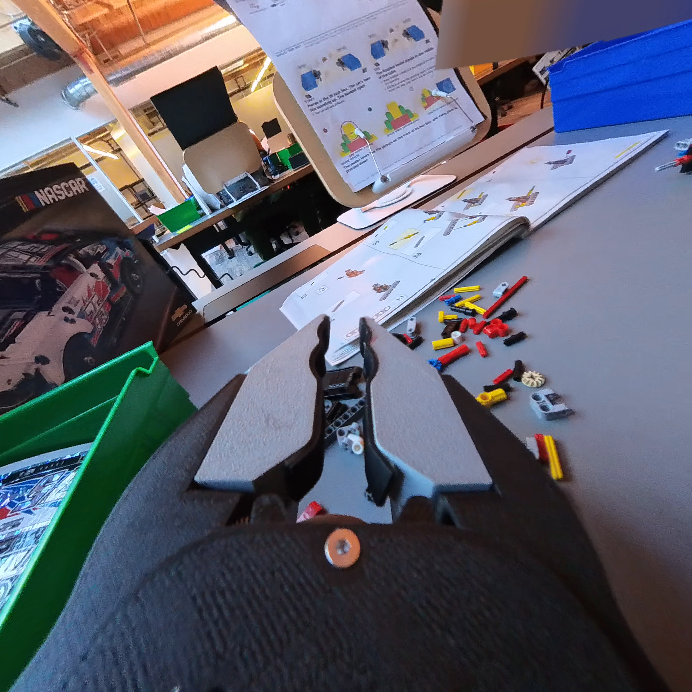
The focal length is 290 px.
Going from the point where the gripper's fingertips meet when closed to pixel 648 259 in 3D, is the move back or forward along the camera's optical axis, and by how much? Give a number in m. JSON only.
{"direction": "forward", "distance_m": 0.078}

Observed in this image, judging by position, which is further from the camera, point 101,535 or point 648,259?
point 648,259

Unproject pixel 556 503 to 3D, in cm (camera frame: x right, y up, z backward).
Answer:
(4.4, -3.3, -6.0)

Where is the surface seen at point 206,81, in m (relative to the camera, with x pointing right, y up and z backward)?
(-0.556, 1.052, -1.157)

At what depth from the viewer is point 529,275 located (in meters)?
0.272

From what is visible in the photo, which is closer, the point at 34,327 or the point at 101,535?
the point at 101,535

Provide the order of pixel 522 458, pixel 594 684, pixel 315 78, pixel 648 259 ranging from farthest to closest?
pixel 315 78 > pixel 648 259 > pixel 522 458 > pixel 594 684

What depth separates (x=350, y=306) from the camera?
341mm

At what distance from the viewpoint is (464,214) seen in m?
0.380

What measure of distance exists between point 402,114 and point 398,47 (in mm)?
111

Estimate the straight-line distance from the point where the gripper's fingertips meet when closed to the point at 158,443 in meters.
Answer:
0.141

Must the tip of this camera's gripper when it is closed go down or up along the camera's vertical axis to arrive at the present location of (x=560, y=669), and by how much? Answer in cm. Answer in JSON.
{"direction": "down", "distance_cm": 5.8}

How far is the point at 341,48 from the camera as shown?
456mm

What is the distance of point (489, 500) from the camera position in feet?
0.199

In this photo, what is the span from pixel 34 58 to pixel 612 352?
7.569 m

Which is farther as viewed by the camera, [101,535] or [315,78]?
[315,78]

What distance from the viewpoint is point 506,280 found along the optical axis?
27.8 cm

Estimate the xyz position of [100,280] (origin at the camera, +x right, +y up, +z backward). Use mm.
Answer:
(-346, 92, -409)

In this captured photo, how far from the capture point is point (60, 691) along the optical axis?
0.037 meters

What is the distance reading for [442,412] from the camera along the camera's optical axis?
0.081 m

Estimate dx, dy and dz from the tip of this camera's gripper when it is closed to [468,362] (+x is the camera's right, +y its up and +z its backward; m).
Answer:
(0.094, -0.028, -0.070)

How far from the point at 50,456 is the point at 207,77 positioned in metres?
1.506

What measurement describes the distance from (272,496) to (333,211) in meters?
2.441

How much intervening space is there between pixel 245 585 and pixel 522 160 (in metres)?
0.643

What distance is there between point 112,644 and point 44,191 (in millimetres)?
535

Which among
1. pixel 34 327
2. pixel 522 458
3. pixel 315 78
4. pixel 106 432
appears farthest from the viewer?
pixel 315 78

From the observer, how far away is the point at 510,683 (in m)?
0.037
